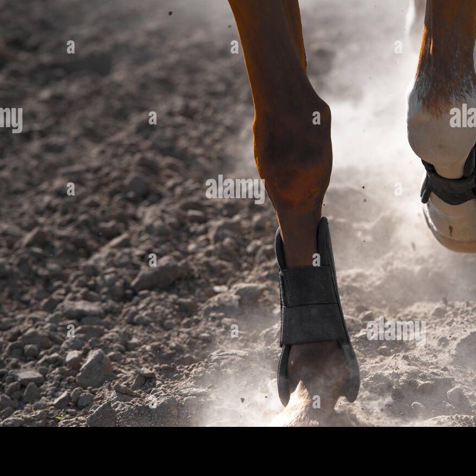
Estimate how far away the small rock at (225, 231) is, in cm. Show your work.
Edges: (208, 235), (242, 226)
Actual size ≈ 16.3 cm
Apparent size = √((242 - 208)² + (235 - 226)²) = 35 px
Focal length ≈ 730 px
Depth = focal length × actual size / apparent size = 730 × 16.3 / 35 = 340.0 cm
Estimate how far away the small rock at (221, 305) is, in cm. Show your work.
Edges: (202, 306), (239, 307)
Actual size ≈ 14.8 cm
Apparent size = √((239 - 202)² + (307 - 306)²) = 37 px
Depth = focal length × actual size / apparent size = 730 × 14.8 / 37 = 292.0 cm
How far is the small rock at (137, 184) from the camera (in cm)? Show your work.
Edges: (137, 173), (137, 197)
Actual size ≈ 12.5 cm
Apparent size = 197 - 173 = 24 px
Depth = focal length × actual size / apparent size = 730 × 12.5 / 24 = 380.2 cm
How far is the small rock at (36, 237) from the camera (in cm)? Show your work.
Edges: (20, 240), (50, 240)
Actual size ≈ 14.0 cm
Apparent size = 50 - 20 = 30 px
Depth = focal length × actual size / apparent size = 730 × 14.0 / 30 = 340.7 cm
